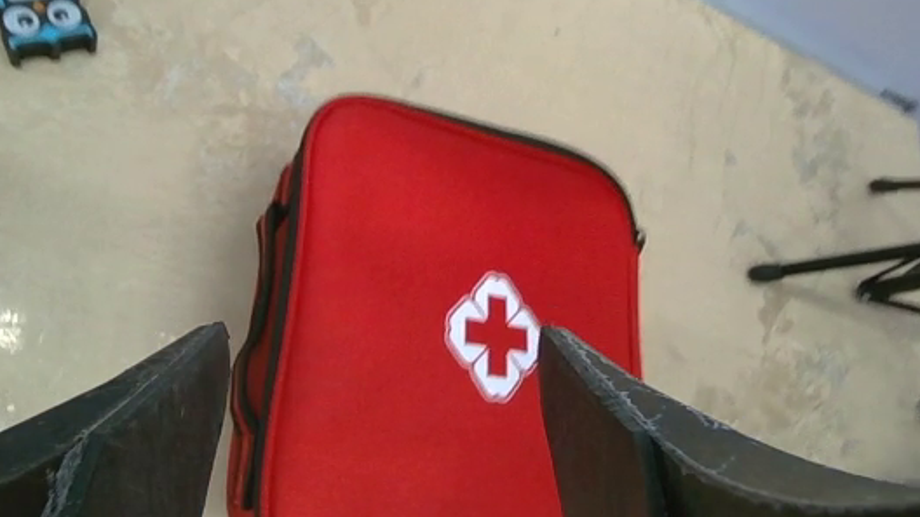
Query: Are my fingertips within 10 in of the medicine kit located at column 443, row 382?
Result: Yep
